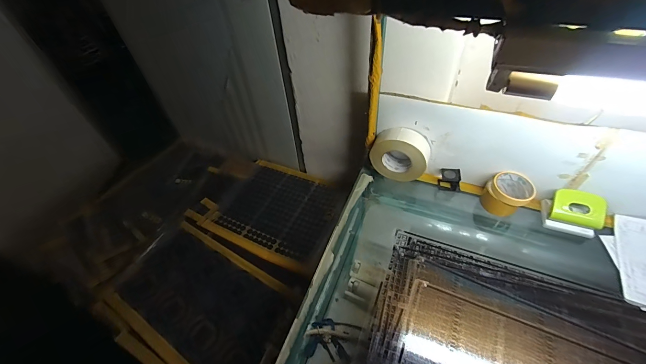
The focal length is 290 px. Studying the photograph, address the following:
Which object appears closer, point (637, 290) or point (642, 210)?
point (637, 290)

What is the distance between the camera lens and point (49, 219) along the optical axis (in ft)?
3.376

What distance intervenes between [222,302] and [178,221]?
369 mm

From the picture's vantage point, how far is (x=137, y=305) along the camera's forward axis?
33.37 inches

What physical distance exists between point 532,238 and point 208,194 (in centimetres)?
111.0

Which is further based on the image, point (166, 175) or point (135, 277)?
point (166, 175)

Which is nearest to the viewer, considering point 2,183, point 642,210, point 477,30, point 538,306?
point 477,30

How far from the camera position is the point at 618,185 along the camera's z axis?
809 millimetres

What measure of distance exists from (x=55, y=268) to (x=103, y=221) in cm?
20.0

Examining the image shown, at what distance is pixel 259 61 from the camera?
894 mm

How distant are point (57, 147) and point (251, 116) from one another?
2.451 ft

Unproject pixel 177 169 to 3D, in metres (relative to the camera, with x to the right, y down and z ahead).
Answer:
(-0.665, -0.058, 1.312)

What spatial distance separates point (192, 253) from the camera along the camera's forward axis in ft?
3.111

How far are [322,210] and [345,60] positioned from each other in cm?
51.0

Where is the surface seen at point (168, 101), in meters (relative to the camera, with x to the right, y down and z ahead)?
(-0.695, -0.361, 1.294)

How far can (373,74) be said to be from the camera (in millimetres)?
639

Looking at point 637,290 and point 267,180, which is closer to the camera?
point 637,290

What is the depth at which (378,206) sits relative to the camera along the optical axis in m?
0.995

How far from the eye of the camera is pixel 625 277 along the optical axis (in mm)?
598

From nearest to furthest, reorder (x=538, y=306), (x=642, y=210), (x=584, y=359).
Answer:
(x=584, y=359) < (x=538, y=306) < (x=642, y=210)

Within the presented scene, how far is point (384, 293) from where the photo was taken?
60.9cm

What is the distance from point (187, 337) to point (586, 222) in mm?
1034

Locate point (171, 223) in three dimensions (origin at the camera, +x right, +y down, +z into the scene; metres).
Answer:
(-0.546, 0.149, 1.034)
